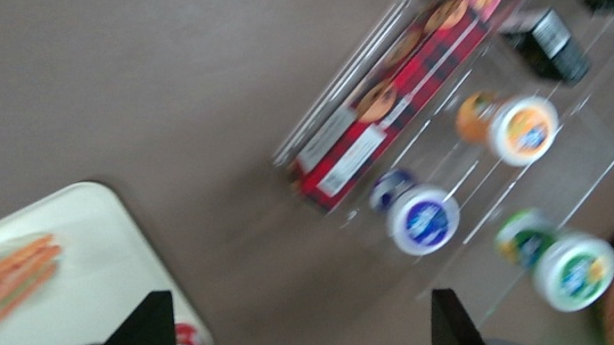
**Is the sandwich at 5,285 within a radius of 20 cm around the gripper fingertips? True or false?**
False

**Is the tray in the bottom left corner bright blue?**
No, it's white.

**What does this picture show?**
A blurry view from above of a grey-brown surface with packaged goods in clear plastic holders on one side and a pale tray with food on the other.

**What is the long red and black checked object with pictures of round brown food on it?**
A package of cookies

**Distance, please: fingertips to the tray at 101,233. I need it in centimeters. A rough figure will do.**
Close to 42 cm.

